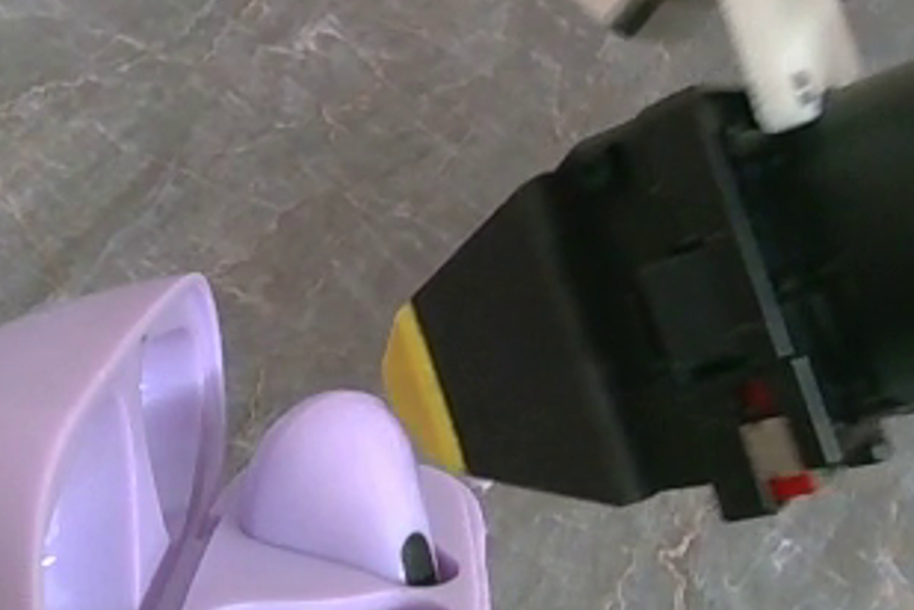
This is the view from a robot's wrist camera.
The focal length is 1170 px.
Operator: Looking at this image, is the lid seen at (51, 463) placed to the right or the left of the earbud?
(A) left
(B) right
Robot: A
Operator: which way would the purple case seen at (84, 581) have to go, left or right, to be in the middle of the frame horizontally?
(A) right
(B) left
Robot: A
